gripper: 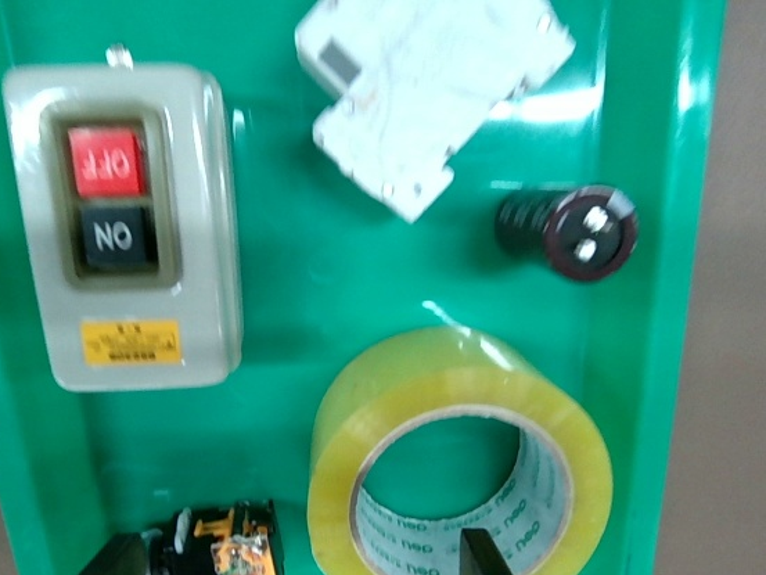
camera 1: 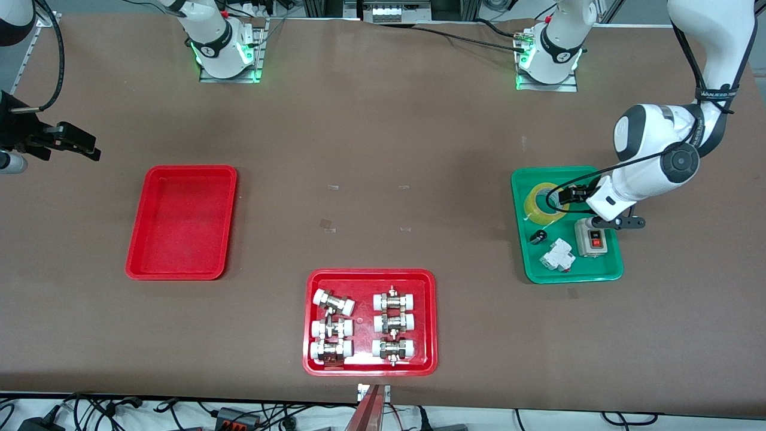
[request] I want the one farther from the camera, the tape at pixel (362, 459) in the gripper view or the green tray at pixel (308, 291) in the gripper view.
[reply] The green tray.
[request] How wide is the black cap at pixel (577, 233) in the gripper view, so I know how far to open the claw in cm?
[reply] 2.7 cm.
